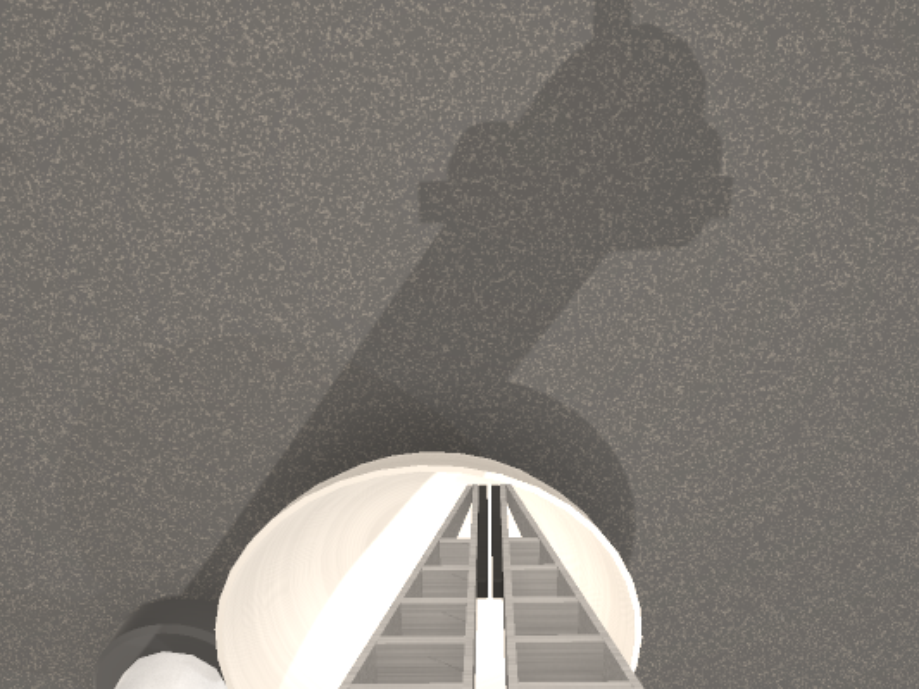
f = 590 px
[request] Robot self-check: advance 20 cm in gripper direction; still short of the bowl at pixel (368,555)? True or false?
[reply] False
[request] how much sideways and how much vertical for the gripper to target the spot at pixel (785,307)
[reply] Right 14.8 cm; up 1.9 cm
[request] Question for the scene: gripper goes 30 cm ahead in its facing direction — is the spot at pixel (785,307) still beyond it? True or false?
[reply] False
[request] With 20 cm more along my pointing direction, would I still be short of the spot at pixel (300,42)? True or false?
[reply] False
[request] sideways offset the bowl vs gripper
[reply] Left 6.6 cm
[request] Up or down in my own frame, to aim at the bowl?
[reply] Down
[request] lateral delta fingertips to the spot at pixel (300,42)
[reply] Left 8.0 cm
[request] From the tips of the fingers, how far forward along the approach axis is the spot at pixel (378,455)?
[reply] 13.2 cm
